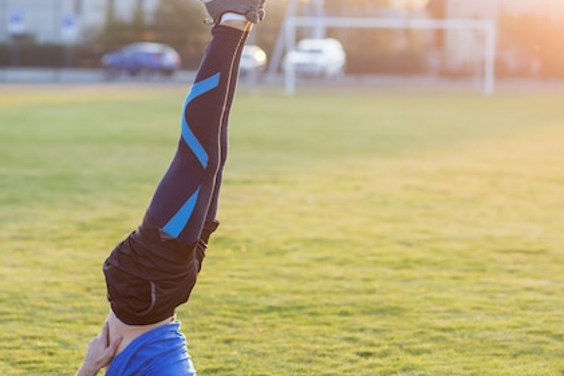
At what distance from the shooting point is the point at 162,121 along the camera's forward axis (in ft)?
75.1

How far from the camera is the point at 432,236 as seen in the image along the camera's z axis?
10036 millimetres

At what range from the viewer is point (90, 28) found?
49.0 m

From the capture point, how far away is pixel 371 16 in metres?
51.4

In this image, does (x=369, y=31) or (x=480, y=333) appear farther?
(x=369, y=31)

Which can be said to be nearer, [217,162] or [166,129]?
[217,162]

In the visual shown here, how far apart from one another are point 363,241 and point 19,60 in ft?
120

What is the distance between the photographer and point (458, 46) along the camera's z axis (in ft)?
162

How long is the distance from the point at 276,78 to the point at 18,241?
36654mm

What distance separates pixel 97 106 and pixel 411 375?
22032 millimetres

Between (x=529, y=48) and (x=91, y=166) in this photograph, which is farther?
(x=529, y=48)

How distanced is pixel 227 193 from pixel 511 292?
5.66 metres

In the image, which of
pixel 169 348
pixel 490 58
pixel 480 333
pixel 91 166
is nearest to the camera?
pixel 169 348

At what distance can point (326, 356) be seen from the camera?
596 centimetres

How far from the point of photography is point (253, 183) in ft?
45.0

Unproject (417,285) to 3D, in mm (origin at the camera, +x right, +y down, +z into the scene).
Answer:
(957, 691, 7881)

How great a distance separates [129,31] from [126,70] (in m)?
3.80

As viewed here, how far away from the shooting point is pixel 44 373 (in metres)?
5.61

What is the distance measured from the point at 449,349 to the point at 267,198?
21.2 feet

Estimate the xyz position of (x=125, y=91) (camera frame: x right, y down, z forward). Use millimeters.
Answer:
(-4731, -2909, 33820)

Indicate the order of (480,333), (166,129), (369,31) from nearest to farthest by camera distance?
(480,333)
(166,129)
(369,31)

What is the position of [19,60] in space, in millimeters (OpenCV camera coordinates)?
(-10357, -5017, 44236)

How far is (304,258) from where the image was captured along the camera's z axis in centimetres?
890
